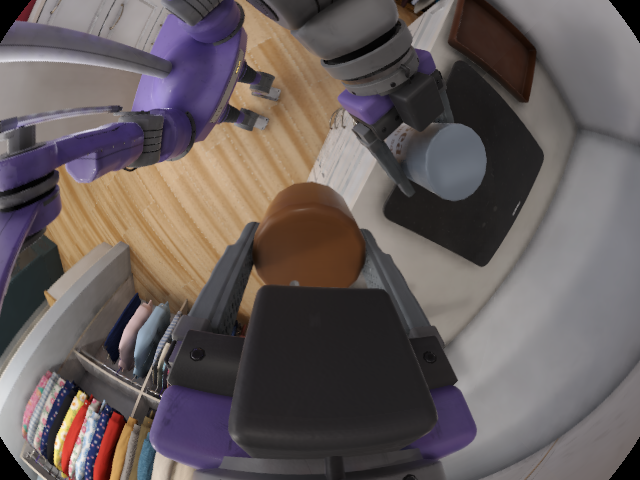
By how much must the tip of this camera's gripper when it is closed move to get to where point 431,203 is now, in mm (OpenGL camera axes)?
(188, 55, -163)

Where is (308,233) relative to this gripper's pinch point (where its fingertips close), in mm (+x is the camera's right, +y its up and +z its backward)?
(2, 0, 44)

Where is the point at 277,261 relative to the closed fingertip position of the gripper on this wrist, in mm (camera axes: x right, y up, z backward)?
(-17, -16, 37)

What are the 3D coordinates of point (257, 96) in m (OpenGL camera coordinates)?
(-0.389, 0.894, -1.178)

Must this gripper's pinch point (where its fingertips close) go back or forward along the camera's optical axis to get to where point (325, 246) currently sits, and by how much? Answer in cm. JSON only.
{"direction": "back", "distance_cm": 3.9}

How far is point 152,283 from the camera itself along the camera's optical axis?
181.5 cm

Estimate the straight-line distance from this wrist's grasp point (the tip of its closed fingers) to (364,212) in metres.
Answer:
0.211

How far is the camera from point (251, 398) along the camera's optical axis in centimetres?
2.5

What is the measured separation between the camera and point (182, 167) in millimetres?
1362

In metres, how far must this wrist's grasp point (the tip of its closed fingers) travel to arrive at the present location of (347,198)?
0.278

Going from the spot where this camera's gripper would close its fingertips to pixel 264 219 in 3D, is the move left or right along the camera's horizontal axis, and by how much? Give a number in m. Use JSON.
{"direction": "left", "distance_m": 0.024}

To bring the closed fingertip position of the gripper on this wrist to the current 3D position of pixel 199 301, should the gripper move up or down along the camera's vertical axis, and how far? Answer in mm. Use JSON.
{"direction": "down", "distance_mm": 29}

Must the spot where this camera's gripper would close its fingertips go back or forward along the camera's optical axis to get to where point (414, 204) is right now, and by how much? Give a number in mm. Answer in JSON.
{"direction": "forward", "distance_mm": 163}

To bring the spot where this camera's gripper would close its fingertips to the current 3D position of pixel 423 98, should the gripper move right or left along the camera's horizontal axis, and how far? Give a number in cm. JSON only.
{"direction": "right", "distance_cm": 7.9}

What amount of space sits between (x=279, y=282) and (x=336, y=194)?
0.242 feet

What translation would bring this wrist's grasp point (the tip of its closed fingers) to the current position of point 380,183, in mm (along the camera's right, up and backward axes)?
(103, 85, -170)

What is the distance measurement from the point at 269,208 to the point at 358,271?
72 mm

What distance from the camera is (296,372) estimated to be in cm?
3.0

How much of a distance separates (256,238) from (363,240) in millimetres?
62

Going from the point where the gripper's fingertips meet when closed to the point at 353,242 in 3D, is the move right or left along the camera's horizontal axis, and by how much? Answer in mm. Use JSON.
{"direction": "right", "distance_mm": 28}
